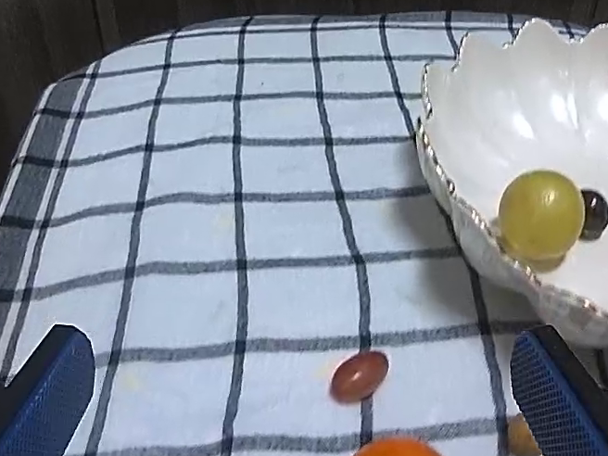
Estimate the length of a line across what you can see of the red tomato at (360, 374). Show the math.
Actual size ~ 3.1 cm
Endpoints: (334, 401), (383, 352)
Apparent size = sqrt((383 - 334)**2 + (401 - 352)**2) = 69 px
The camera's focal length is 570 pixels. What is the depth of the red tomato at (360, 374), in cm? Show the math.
Distance = focal length * actual size / apparent size = 570 * 3.1 / 69 = 25.6 cm
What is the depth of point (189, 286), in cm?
28.7
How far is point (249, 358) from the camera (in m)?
0.256
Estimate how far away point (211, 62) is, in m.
0.455
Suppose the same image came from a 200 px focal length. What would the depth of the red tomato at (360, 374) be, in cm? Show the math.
Distance = focal length * actual size / apparent size = 200 * 3.1 / 69 = 9.0 cm
